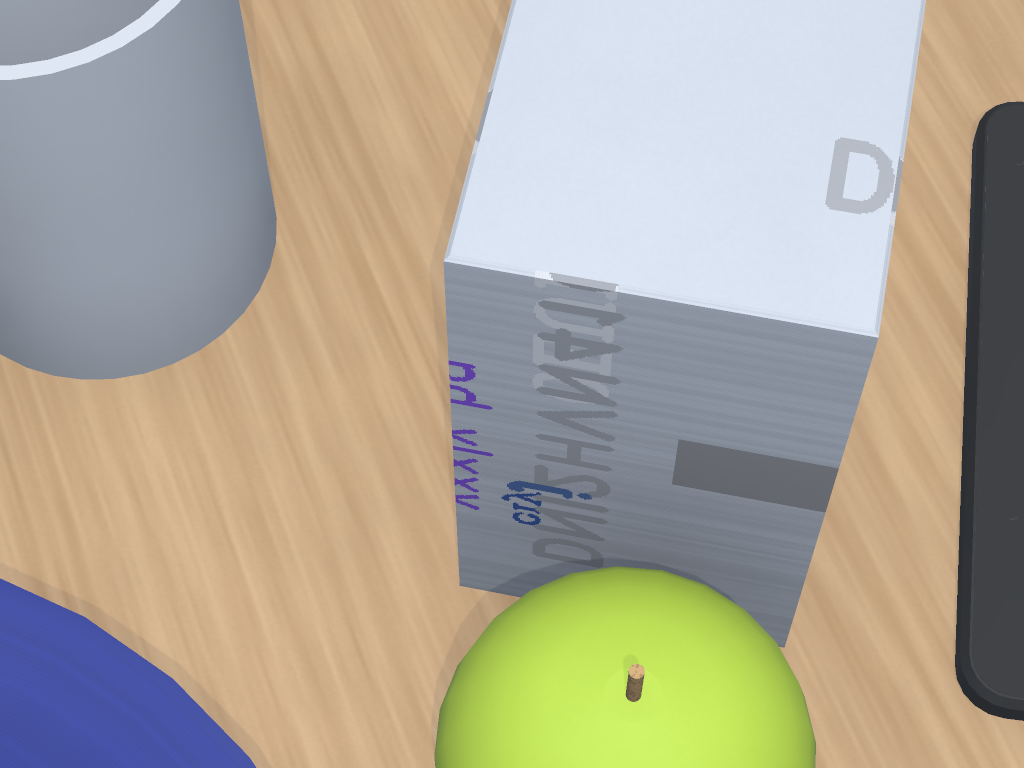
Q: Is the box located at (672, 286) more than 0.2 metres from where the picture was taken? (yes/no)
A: Yes
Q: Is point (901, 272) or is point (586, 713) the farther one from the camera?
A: Point (901, 272)
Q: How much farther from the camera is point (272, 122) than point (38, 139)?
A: Roughly 0.105 metres
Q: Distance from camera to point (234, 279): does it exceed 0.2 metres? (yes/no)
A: Yes
